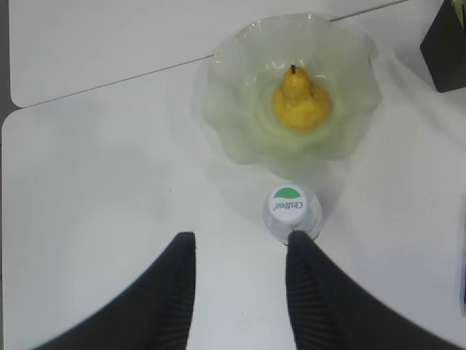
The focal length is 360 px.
The along-axis distance from the fingertips to the black pen holder at 444,44 works out to 0.341 metres.
The end effector points straight at the black pen holder at 444,44 after shifting 0.240 metres to the right and 0.051 metres up.
To grasp the bottle cap at 287,200, the jaws have to slide right.
Moving straight along its axis, the tool tip reaches the level of the bottle cap at 287,200 after 0.159 metres.
